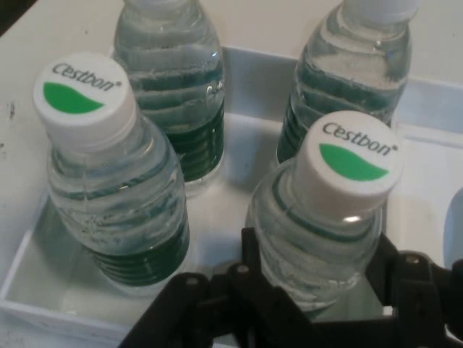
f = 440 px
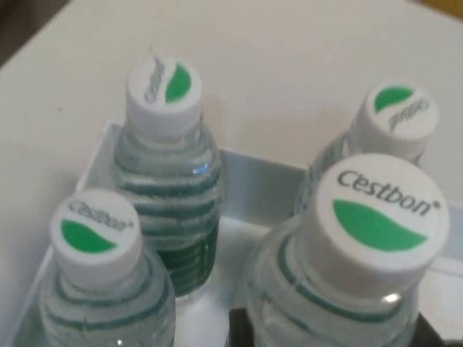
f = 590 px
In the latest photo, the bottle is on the left.
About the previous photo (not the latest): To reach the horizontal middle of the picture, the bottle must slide left.
